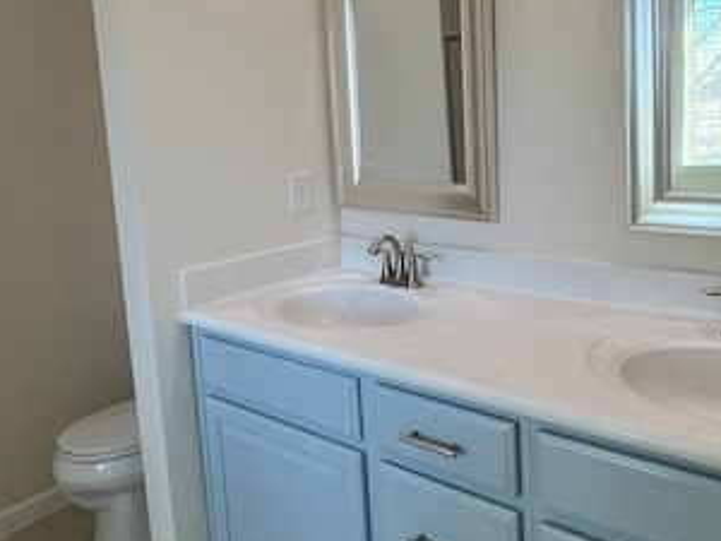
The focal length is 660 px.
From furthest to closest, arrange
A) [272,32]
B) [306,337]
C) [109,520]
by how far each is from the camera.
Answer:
[109,520]
[272,32]
[306,337]

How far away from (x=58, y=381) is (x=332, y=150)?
4.42 feet

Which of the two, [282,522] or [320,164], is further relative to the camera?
[320,164]

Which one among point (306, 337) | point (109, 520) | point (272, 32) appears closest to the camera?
point (306, 337)

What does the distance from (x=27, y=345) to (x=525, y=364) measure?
6.40 feet

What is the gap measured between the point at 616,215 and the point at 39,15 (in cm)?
207

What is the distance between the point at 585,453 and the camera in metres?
1.05

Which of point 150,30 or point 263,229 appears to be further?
point 263,229

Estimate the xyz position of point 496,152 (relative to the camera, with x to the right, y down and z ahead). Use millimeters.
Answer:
(364, -314, 1675)

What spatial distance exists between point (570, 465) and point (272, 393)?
2.54 feet

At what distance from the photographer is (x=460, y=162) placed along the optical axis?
1780mm

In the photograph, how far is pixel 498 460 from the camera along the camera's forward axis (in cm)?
118

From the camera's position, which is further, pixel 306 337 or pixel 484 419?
pixel 306 337

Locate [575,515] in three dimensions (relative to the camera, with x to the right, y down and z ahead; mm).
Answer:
(363, 401, 1094)

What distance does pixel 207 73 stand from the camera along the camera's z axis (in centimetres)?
179

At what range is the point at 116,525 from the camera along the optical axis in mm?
2346

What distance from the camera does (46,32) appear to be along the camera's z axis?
245 centimetres

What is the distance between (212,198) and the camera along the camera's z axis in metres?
1.86

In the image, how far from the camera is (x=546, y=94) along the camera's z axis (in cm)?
155

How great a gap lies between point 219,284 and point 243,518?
590 mm

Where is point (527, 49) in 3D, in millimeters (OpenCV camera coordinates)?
(424, -561, 1557)

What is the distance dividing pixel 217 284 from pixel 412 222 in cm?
56

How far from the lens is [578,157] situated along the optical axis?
152cm
